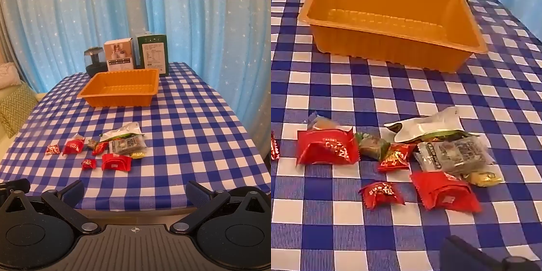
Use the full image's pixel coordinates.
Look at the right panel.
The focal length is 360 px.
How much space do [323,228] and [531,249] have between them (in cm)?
21.0

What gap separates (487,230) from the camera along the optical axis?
349 millimetres

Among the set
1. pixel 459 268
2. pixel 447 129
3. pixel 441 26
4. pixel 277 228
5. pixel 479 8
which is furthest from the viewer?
pixel 479 8

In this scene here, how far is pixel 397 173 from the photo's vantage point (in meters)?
0.378

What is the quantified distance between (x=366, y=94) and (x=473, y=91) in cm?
16.7

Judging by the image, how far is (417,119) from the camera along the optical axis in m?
0.414

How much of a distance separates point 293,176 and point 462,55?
1.004 ft

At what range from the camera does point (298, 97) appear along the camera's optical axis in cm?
43.8

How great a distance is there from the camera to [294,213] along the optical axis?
0.313 metres

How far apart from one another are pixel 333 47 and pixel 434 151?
0.771ft

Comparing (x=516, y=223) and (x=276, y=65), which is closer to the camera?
(x=516, y=223)

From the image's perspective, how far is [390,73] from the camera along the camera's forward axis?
51.7 cm

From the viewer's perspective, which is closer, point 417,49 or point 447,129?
point 447,129

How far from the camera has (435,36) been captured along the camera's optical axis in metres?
0.634

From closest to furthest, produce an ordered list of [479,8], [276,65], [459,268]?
[459,268] < [276,65] < [479,8]

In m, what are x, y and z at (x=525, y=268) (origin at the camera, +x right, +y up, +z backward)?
(0.033, -0.034, -0.089)

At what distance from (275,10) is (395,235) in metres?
0.486

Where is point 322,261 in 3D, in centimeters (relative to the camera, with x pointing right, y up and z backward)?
(-6.7, -10.5, -28.2)

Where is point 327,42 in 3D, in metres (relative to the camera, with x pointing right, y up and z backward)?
(-0.110, 0.135, -0.503)

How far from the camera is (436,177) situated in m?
0.355

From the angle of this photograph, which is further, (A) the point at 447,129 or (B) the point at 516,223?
(A) the point at 447,129

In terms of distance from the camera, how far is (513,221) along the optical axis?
1.196ft

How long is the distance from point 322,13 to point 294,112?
0.234m
